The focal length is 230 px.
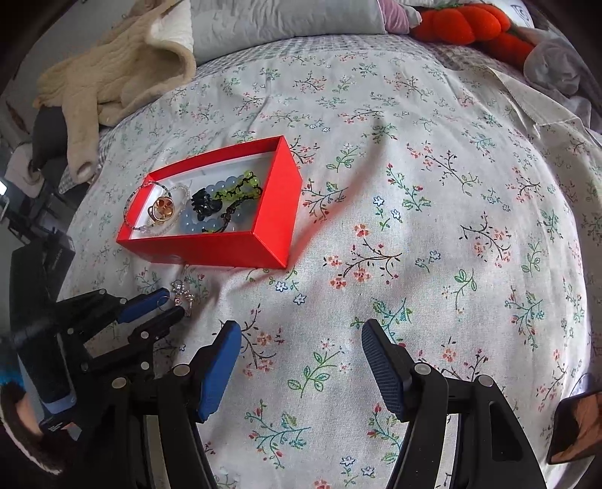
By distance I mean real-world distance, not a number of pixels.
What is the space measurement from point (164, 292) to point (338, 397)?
17.7cm

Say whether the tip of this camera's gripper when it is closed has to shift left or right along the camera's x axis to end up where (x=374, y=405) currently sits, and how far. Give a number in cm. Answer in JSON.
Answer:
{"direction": "right", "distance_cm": 4.6}

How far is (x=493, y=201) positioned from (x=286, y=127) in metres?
0.25

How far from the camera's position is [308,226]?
196 millimetres

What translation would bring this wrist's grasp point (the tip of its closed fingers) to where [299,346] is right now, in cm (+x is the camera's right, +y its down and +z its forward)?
(-0.3, 2.1, 2.8)

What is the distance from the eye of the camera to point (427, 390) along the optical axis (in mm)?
63

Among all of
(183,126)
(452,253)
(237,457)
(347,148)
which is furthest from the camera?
(183,126)

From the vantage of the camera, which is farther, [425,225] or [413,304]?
[425,225]

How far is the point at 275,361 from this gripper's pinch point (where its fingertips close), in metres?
0.04

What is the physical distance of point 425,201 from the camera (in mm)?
178

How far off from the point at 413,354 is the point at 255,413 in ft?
0.38

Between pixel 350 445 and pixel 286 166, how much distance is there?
20.9 cm

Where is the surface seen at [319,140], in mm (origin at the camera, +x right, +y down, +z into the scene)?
(19, -138, 230)

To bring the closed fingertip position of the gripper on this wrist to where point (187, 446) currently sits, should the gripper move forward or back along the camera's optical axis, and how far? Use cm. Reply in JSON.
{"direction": "back", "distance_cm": 8.7}

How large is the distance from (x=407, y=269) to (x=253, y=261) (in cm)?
11.7

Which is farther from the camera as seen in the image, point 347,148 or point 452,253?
point 347,148

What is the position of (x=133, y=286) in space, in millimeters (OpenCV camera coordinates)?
(-200, 26, 222)

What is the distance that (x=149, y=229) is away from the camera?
0.20m

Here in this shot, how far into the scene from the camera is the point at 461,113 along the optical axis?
0.23 metres

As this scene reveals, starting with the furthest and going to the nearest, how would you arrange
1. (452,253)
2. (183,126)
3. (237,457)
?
(183,126), (452,253), (237,457)

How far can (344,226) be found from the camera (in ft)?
0.57

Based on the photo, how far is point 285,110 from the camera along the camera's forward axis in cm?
28.3

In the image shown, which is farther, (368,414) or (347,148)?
(347,148)

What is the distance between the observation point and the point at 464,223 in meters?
0.16

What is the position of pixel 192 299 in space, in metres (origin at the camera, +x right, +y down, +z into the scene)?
(-0.101, 0.032, 0.197)

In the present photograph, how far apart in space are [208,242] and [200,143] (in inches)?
9.77

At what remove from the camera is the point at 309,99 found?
0.961ft
